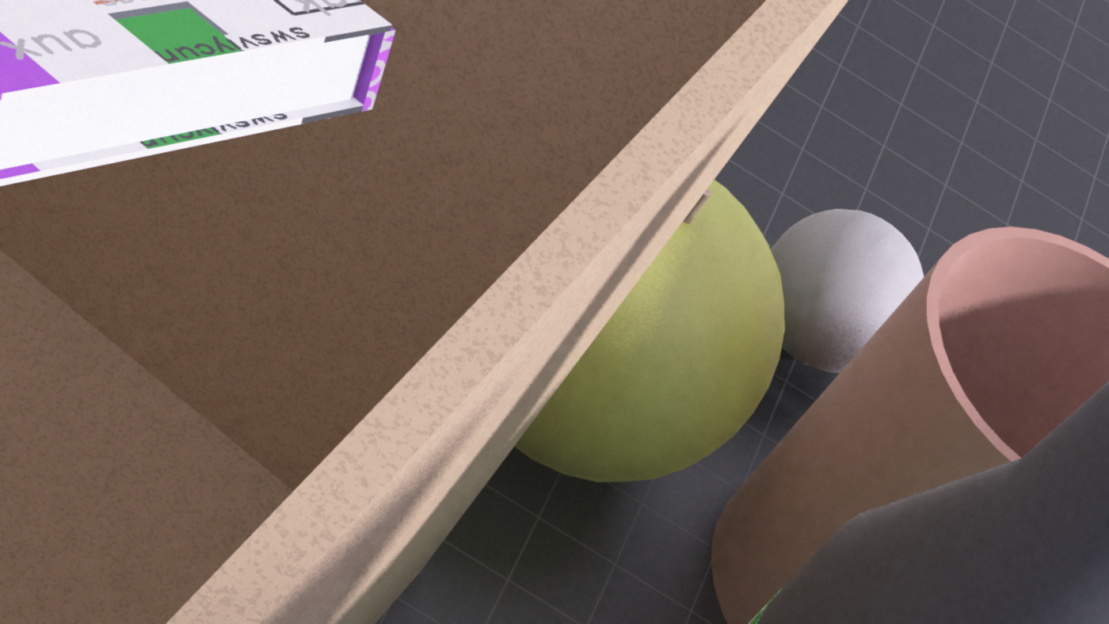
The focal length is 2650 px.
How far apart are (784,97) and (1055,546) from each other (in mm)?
353

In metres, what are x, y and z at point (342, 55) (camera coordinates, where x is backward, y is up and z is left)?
(-0.368, 0.036, 0.029)

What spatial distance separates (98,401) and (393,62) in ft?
0.404

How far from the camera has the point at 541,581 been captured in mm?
618

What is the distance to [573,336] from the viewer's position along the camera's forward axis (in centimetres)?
46.5

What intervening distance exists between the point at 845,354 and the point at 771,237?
0.059 meters

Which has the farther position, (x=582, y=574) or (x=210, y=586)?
(x=582, y=574)

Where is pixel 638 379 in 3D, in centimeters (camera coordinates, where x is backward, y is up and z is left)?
(-59.1, -1.5, -1.9)

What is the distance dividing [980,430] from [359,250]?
5.36 inches

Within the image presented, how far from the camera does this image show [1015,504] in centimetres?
43.3

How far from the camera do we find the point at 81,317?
0.603m

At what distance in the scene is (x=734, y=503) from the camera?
2.121 feet

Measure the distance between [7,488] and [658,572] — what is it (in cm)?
16.0

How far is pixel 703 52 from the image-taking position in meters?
0.479

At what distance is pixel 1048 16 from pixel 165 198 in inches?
14.74

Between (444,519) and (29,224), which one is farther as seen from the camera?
(29,224)

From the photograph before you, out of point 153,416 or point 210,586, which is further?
point 153,416

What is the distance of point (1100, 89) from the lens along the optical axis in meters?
0.835

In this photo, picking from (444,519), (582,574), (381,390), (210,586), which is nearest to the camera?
(210,586)

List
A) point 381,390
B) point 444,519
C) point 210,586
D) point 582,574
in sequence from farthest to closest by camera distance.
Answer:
1. point 582,574
2. point 381,390
3. point 444,519
4. point 210,586

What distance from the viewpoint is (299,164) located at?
1.784 ft

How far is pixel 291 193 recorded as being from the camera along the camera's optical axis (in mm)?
549

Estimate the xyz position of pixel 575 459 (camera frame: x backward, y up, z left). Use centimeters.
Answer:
(-60.9, -3.4, -0.5)
